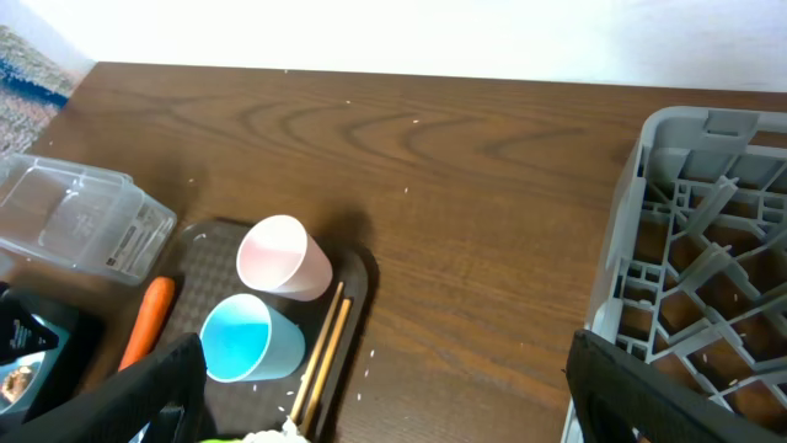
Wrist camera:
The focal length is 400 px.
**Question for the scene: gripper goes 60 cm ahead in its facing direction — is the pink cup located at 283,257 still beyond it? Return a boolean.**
false

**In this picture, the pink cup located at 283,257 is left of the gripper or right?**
left

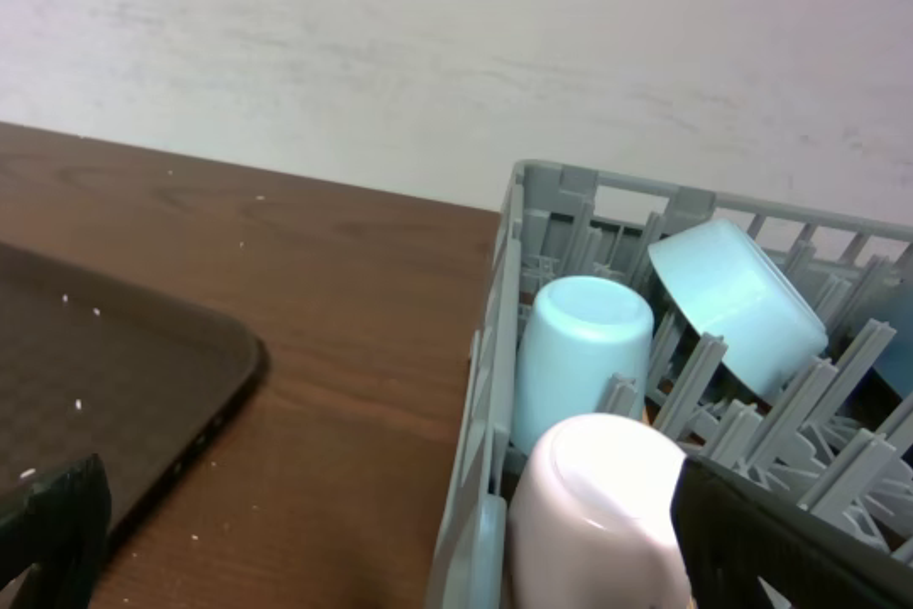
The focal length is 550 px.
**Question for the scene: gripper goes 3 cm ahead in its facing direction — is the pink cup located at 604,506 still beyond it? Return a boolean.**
true

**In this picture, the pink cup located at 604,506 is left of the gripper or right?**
right

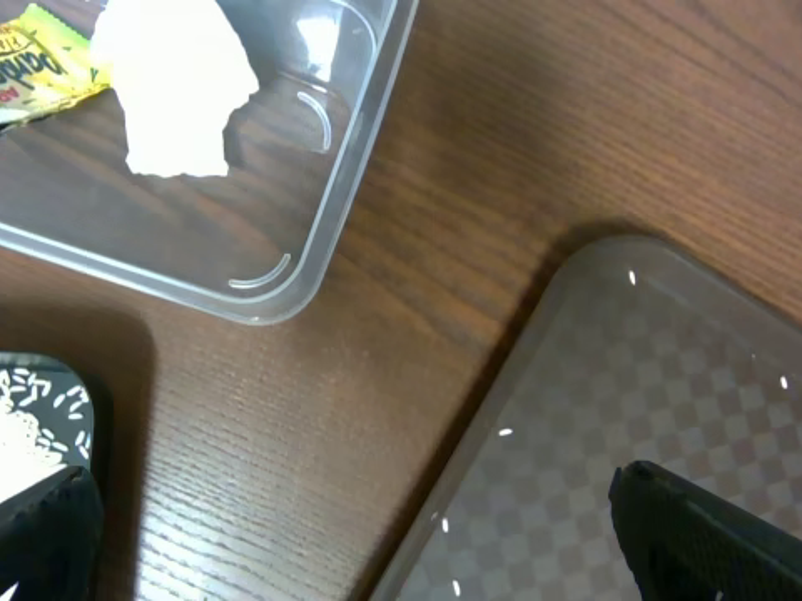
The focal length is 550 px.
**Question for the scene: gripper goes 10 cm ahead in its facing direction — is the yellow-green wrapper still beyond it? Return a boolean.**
true

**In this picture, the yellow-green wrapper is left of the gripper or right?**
left

